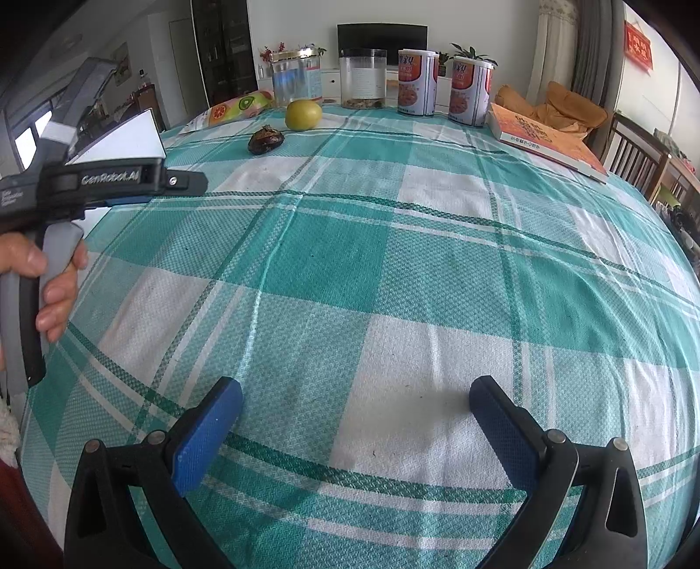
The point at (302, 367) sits 5 inches from the camera.
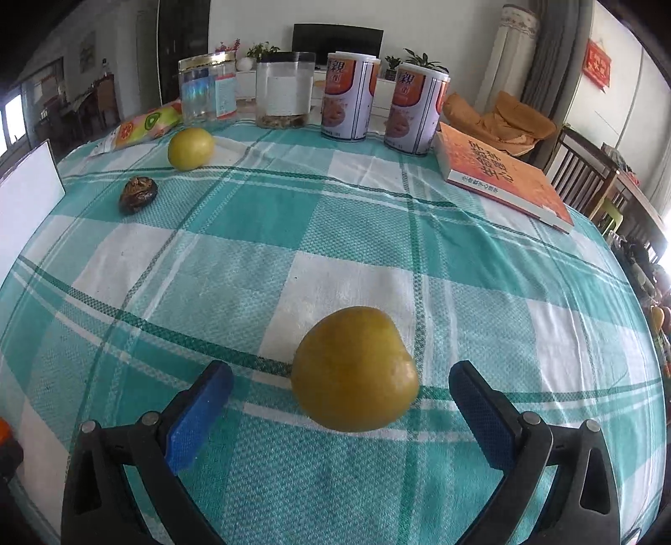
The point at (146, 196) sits 7 inches from the camera.
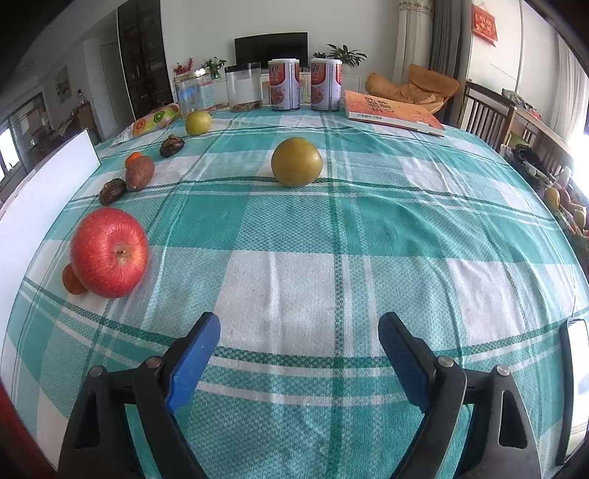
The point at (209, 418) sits 4 inches from the camera.
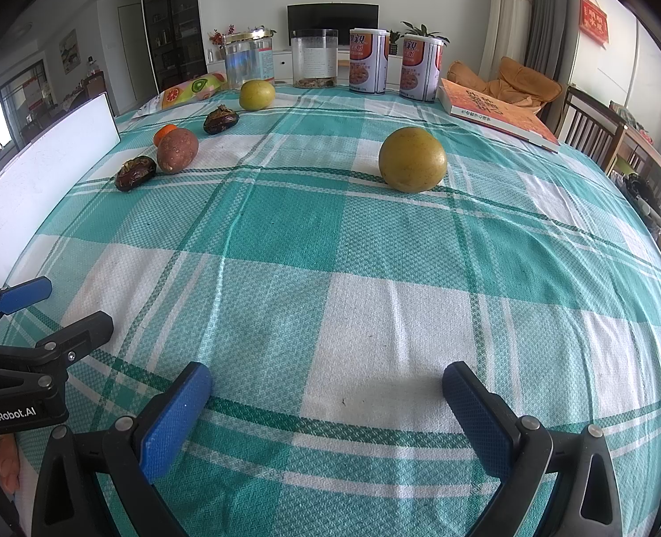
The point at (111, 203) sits 8 inches from the camera.
